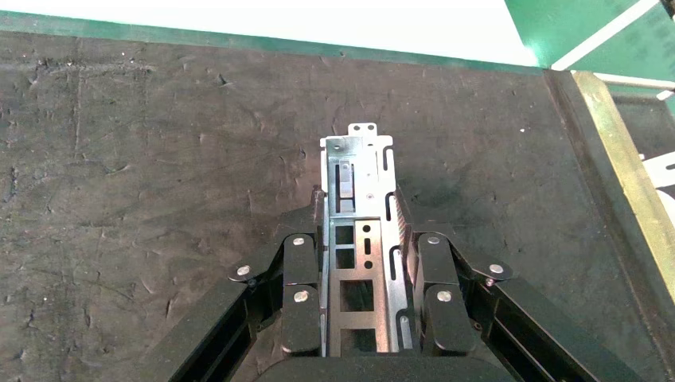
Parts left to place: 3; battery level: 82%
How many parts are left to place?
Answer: 3 parts
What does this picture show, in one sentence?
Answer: A black two-fingered gripper is positioned around a slotted silver metal part above a dark, worn surface.
The spot at pixel (516,170): more than 0.3m from the lens or not? (yes/no)
Answer: No.
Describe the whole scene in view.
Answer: A black gripper reaches in from the bottom of the view, with a long silver metal part full of cutouts between its two fingers. Beneath is a dark, scuffed surface with a green edge along the top. At the right there is a yellowish strip, with pale pieces partly visible beyond it.
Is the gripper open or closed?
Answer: Partly open, around a metal part
